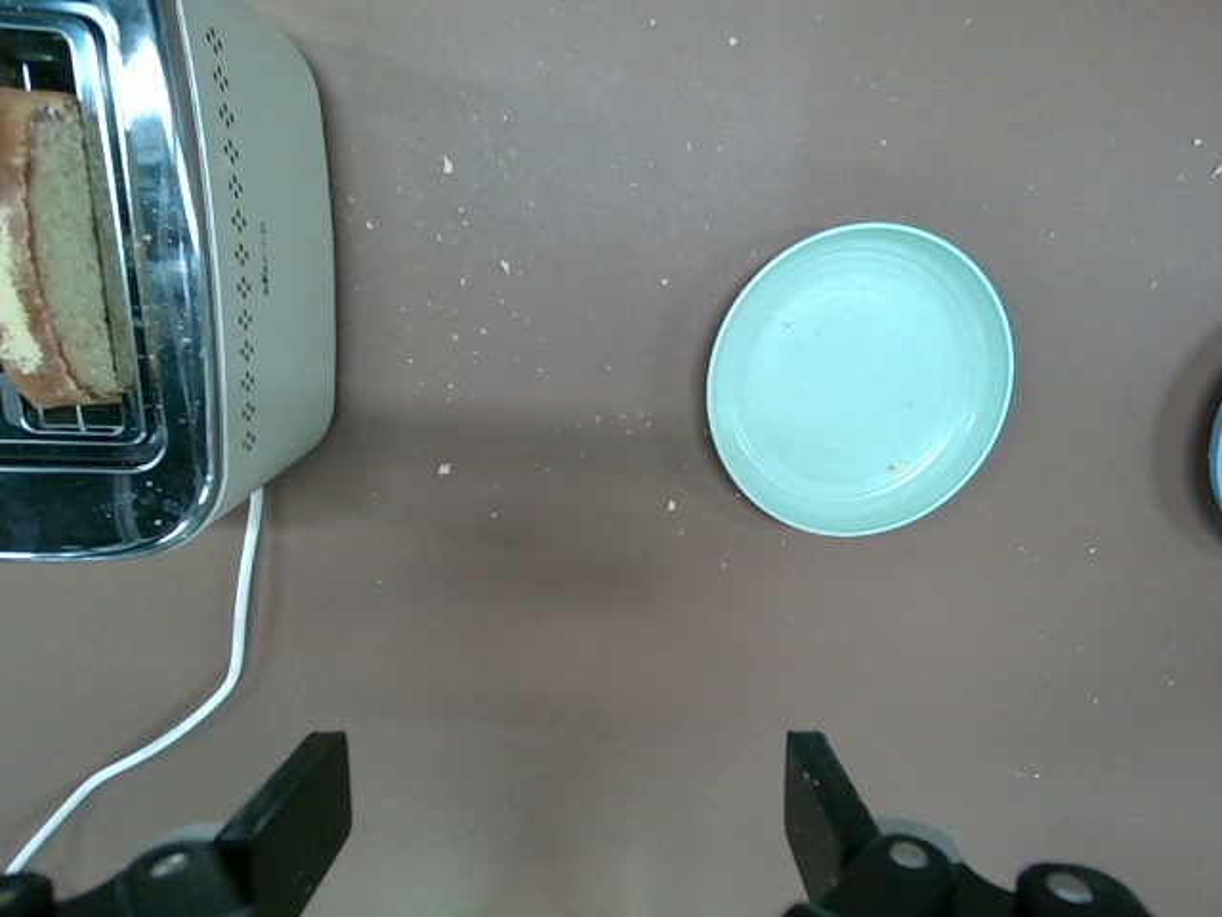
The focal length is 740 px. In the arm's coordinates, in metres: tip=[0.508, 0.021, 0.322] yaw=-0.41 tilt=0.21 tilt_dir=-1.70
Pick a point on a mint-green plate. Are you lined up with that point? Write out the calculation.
Mint-green plate: pixel (863, 363)
Spot straight below the gripper: (570, 418)
Error right in the image ~ 0.192 m
Error up in the image ~ 0.030 m
Image right, in the arm's axes = (cos(yaw), sin(yaw)) = (cos(-0.41), sin(-0.41)) = (0.917, -0.399)
Image up, in the arm's axes = (-sin(yaw), cos(yaw)) = (0.399, 0.917)
Move = error right * image right + error up * image up = 0.192 * (0.917, -0.399) + 0.030 * (0.399, 0.917) = (0.188, -0.049) m
New position = tip + move = (0.508, 0.021) + (0.188, -0.049) = (0.696, -0.028) m
Length of the move = sqrt(0.188**2 + (-0.049)**2) = 0.194 m
Lined up (within 0.02 m)? 0.194 >= 0.02, so no
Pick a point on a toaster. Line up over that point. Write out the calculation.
Toaster: pixel (197, 96)
Spot straight below the gripper: (570, 418)
Error right in the image ~ -0.129 m
Error up in the image ~ 0.161 m
Image right, in the arm's axes = (cos(yaw), sin(yaw)) = (cos(-0.41), sin(-0.41)) = (0.917, -0.399)
Image up, in the arm's axes = (-sin(yaw), cos(yaw)) = (0.399, 0.917)
Move = error right * image right + error up * image up = -0.129 * (0.917, -0.399) + 0.161 * (0.399, 0.917) = (-0.054, 0.199) m
New position = tip + move = (0.508, 0.021) + (-0.054, 0.199) = (0.454, 0.220) m
Length of the move = sqrt((-0.054)**2 + 0.199**2) = 0.206 m
Lined up already (within 0.02 m)? 0.206 >= 0.02, so no
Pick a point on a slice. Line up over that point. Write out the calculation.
Slice: pixel (58, 352)
Spot straight below the gripper: (570, 418)
Error right in the image ~ -0.163 m
Error up in the image ~ 0.076 m
Image right, in the arm's axes = (cos(yaw), sin(yaw)) = (cos(-0.41), sin(-0.41)) = (0.917, -0.399)
Image up, in the arm's axes = (-sin(yaw), cos(yaw)) = (0.399, 0.917)
Move = error right * image right + error up * image up = -0.163 * (0.917, -0.399) + 0.076 * (0.399, 0.917) = (-0.119, 0.135) m
New position = tip + move = (0.508, 0.021) + (-0.119, 0.135) = (0.389, 0.156) m
Length of the move = sqrt((-0.119)**2 + 0.135**2) = 0.180 m
Lined up already (within 0.02 m)? 0.180 >= 0.02, so no
